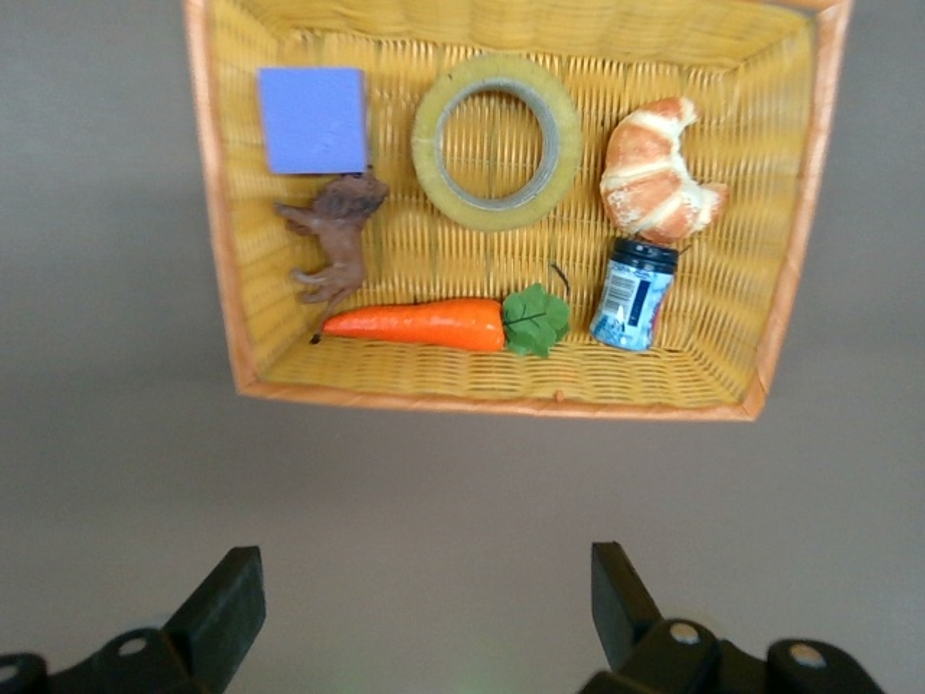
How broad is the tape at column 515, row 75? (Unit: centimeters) 11.1 cm.
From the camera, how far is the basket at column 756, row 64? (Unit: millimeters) 374 mm.
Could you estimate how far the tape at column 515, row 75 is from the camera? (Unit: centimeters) 35.2 cm.
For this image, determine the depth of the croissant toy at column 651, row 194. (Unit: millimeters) 380 mm.
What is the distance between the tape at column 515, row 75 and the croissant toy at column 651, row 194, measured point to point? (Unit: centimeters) 12.0 cm.
